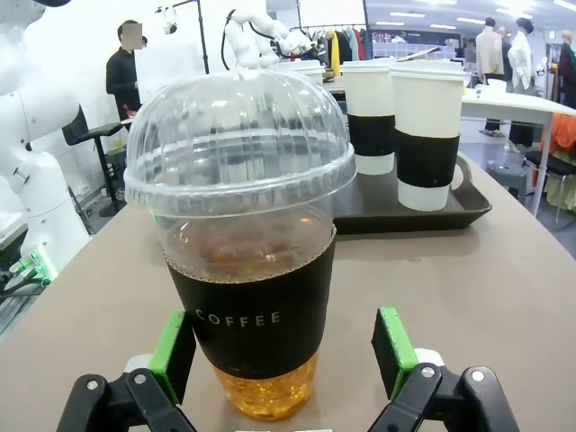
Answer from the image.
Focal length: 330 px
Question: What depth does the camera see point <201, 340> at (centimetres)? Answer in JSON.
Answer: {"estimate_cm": 14.2}

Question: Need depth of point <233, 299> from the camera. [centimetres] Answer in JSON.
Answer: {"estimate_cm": 11.5}

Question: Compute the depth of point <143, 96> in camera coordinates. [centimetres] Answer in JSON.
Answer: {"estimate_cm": 177.2}

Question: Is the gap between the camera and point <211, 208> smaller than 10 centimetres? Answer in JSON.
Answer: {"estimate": true}

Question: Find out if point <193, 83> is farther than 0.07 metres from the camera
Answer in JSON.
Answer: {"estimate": true}

